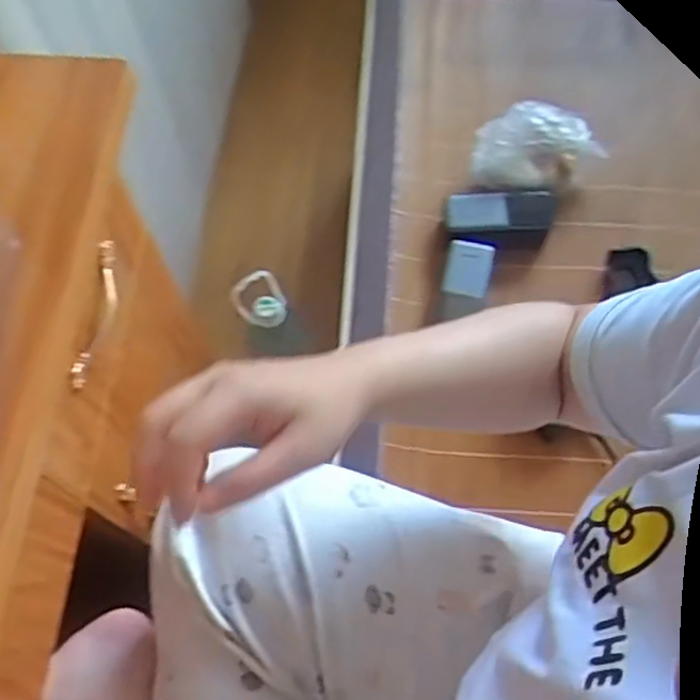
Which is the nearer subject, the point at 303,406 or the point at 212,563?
the point at 303,406

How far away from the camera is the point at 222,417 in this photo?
0.382 metres

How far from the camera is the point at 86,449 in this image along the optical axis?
63.2 centimetres

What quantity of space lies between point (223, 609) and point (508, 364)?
286 millimetres

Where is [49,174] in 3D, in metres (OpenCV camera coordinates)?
(-0.249, -0.146, 0.614)

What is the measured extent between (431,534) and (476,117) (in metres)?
0.600

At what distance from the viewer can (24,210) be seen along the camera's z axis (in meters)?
0.566

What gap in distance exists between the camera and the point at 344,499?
61.9cm

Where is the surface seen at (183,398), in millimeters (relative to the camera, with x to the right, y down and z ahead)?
(-86, 25, 383)

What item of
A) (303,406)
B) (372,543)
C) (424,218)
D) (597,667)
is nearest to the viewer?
(597,667)

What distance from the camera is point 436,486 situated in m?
0.792

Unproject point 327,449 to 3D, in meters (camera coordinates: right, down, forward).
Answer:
(-0.012, 0.054, 0.402)

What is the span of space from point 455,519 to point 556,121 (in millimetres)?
503

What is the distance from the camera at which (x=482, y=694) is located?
0.467 m

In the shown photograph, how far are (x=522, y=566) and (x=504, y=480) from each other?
19.6 centimetres

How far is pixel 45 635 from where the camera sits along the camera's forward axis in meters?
0.568

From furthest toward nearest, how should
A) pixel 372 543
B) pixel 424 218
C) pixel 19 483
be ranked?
pixel 424 218 > pixel 372 543 > pixel 19 483

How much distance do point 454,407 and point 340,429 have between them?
99 millimetres

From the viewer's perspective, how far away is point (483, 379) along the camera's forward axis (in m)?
0.495

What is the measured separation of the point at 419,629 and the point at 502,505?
0.841 ft

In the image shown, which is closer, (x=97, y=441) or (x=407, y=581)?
(x=407, y=581)

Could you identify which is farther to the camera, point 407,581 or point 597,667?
point 407,581

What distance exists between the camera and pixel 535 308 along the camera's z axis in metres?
0.557
